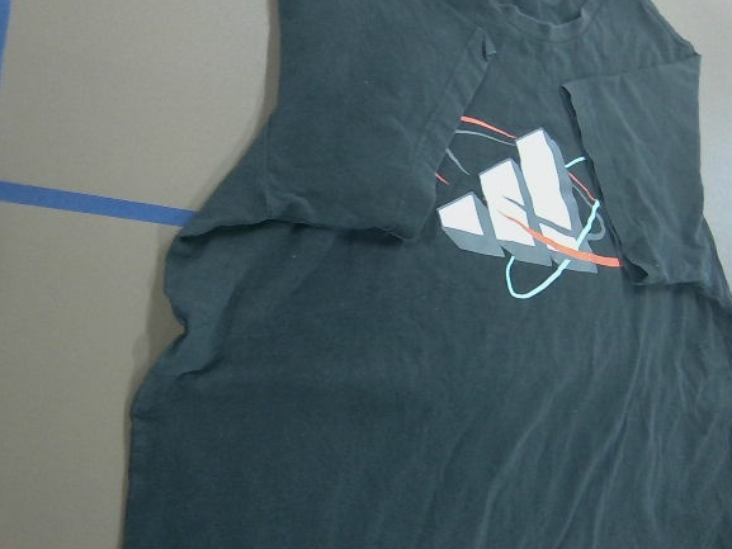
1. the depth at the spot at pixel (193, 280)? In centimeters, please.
32.0
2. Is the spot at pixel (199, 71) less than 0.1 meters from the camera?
No
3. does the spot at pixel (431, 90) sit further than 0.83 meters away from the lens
No
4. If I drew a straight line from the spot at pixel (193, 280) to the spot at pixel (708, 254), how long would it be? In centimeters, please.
49.1
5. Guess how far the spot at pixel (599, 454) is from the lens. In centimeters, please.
47.1
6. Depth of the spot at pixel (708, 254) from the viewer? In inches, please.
22.5
